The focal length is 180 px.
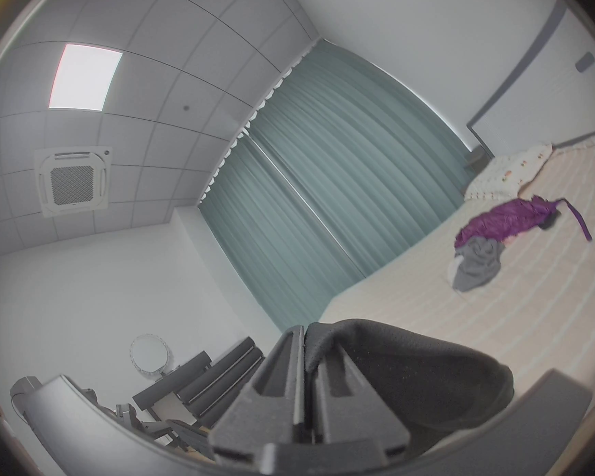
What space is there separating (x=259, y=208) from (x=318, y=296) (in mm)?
1398

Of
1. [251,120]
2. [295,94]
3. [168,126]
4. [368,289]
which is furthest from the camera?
[251,120]

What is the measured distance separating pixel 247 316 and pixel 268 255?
0.974m

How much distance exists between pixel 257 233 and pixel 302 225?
0.713m

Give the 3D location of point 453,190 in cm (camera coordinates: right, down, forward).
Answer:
(149.2, -45.0, 131.0)

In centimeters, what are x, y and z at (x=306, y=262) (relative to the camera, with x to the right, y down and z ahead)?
(11.2, 29.9, 218.1)

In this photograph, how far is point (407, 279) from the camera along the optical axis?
0.883 m

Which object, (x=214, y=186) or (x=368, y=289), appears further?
(x=214, y=186)

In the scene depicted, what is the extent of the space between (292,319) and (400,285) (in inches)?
76.01

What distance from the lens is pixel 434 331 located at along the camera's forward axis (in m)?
0.421

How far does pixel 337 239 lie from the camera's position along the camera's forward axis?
194.1 centimetres

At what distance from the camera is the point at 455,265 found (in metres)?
0.554

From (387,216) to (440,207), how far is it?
1.776 ft

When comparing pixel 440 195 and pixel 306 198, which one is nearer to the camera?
pixel 440 195

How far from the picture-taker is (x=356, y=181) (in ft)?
5.691

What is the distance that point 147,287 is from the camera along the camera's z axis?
6.407 feet

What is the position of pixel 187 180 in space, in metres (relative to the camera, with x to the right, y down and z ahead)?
(-1.691, -0.885, 2.402)

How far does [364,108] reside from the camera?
1541 mm

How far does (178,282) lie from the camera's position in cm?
232.2

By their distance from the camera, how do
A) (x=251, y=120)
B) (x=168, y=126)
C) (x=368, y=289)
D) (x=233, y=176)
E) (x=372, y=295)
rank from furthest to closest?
(x=233, y=176), (x=251, y=120), (x=168, y=126), (x=368, y=289), (x=372, y=295)

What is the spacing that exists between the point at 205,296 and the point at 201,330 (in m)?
0.531

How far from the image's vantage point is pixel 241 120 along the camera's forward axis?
2.160 meters

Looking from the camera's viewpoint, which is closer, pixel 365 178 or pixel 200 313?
pixel 365 178
